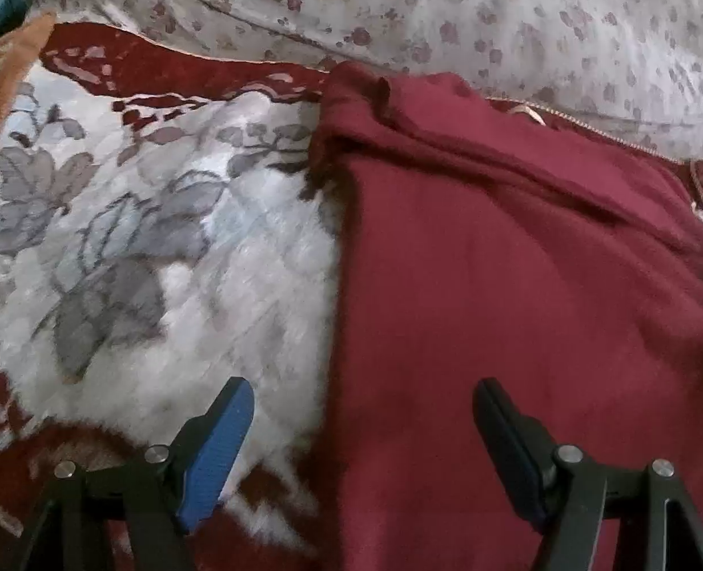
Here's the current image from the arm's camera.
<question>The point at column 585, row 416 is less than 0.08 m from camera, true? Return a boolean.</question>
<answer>false</answer>
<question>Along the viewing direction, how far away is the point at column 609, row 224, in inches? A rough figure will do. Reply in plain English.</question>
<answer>In camera coordinates, the point at column 609, row 224 has a depth of 9 in.</answer>
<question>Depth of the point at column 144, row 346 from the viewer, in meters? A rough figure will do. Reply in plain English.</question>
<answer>The camera is separated from the point at column 144, row 346 by 0.14 m.</answer>
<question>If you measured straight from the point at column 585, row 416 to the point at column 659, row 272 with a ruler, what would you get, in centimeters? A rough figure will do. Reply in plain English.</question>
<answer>The direct distance between the point at column 585, row 416 and the point at column 659, row 272 works out to 15 cm.</answer>
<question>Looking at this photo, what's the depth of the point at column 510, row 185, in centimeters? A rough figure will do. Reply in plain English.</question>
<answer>The point at column 510, row 185 sits 21 cm from the camera.</answer>
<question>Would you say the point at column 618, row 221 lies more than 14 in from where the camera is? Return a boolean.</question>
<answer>false</answer>
